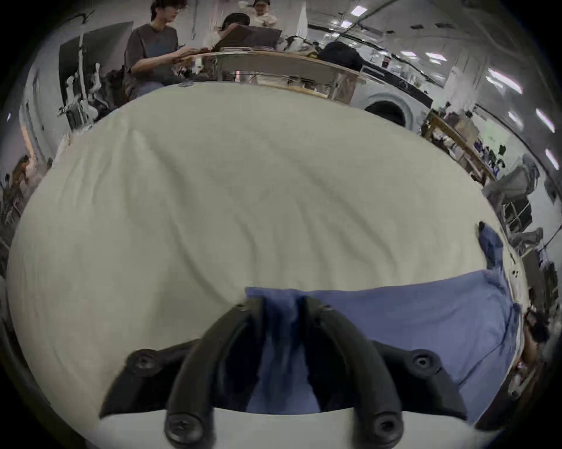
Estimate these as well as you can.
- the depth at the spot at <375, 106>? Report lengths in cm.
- 79.6 centimetres.
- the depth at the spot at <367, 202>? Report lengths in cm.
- 16.9 centimetres.
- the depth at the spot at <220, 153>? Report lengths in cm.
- 17.7 centimetres.
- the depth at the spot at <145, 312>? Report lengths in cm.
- 7.8 centimetres.
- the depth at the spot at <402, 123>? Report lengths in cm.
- 83.0 centimetres.
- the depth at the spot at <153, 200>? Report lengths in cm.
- 12.8 centimetres.
